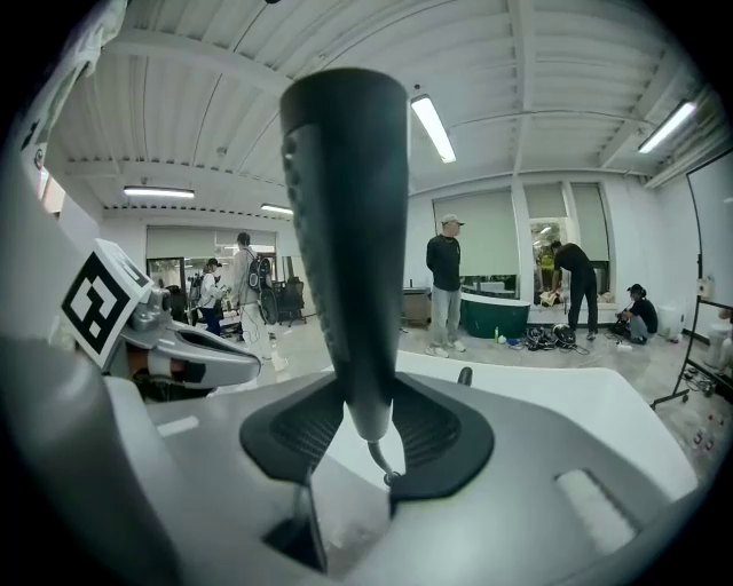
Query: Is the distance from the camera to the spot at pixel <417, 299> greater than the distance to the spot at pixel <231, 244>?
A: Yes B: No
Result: B
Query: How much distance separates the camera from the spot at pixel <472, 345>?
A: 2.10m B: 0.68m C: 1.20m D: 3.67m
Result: A
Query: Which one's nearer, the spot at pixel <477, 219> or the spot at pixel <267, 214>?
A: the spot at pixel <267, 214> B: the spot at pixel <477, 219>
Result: B
